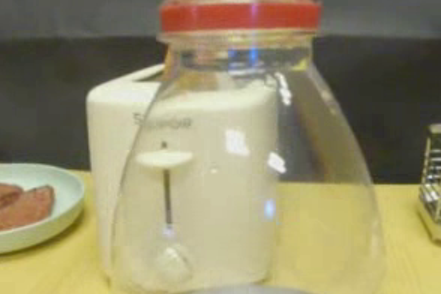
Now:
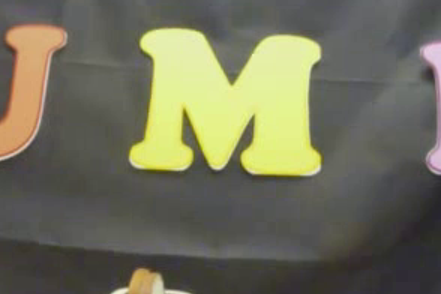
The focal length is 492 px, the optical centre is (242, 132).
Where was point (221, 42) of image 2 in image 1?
out of view
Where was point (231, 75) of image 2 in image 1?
out of view
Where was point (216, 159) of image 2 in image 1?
out of view
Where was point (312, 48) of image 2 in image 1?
out of view
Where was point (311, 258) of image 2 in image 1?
[426, 41]
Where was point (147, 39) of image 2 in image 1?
out of view
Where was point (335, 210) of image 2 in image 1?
out of view
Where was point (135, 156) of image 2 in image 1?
out of view
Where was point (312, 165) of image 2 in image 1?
out of view
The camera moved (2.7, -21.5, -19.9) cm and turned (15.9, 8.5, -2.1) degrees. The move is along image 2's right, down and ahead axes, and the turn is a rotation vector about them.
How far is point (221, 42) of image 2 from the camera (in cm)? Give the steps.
Same point in image 1: out of view, so can't triangulate
Estimated depth ≈ 94.7 cm
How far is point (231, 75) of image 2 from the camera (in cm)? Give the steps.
Same point in image 1: out of view, so can't triangulate
Estimated depth ≈ 93.1 cm
